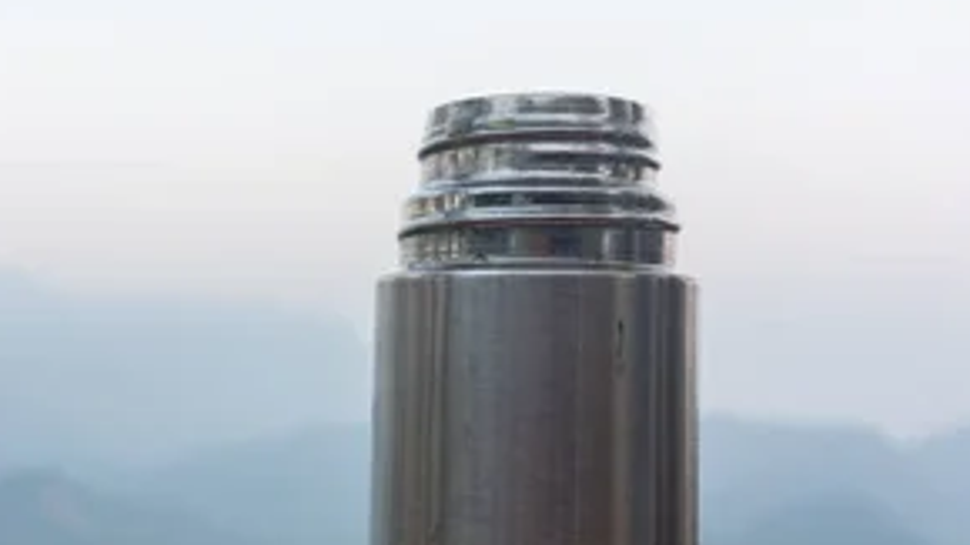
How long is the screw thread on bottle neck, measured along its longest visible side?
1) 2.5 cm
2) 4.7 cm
2)
